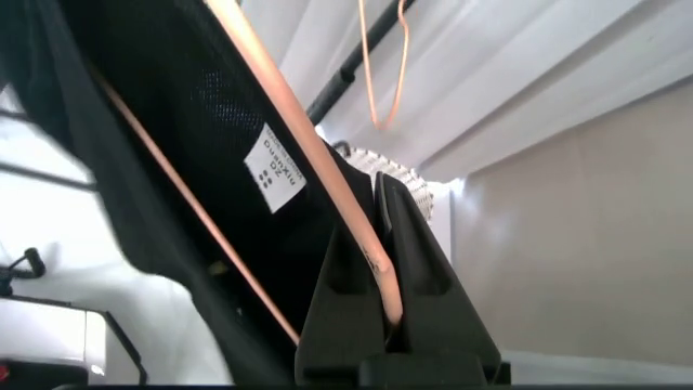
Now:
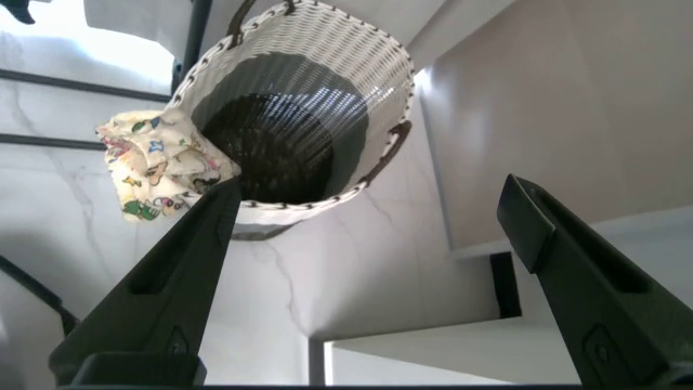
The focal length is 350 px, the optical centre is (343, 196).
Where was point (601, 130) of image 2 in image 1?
[599, 273]
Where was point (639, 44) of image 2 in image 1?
[636, 209]
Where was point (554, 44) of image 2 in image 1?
[568, 189]
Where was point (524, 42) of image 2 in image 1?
[543, 180]
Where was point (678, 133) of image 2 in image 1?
[662, 294]
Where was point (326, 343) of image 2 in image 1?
out of view
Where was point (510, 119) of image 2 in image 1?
[523, 243]
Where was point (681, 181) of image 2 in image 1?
[663, 338]
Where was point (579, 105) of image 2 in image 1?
[583, 247]
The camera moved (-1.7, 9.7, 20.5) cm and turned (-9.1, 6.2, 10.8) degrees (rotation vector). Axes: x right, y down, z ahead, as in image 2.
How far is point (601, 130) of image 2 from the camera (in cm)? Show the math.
Match in image 1: (599, 273)
Lens distortion: small
Without the rotation = (599, 273) rotated by (9.1, -6.2, -10.8) degrees = (547, 172)
Shift in x = 547 - 601 = -54 px
Pixels from centre = 547 - 343 = 204 px
Depth = (focal length * move right - pixels from centre * move ahead) / shift = (350 * (-1.7) - 204 * 20.5) / (-54) = (-595 - 4182) / (-54) = -4777 / (-54) = 88.5 cm
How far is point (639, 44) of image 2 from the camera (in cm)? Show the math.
Match in image 1: (636, 209)
Lens distortion: too large to triangulate
Estimated depth ~ 81.8 cm
